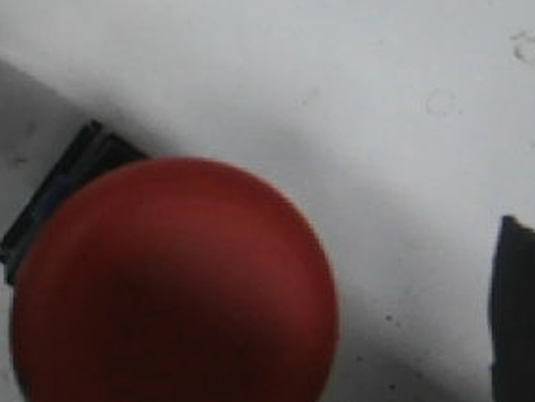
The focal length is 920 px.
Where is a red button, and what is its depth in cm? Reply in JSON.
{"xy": [175, 309], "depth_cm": 10.6}
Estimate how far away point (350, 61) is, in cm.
19.0
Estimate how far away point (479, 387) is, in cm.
19.2
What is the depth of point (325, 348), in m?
0.111
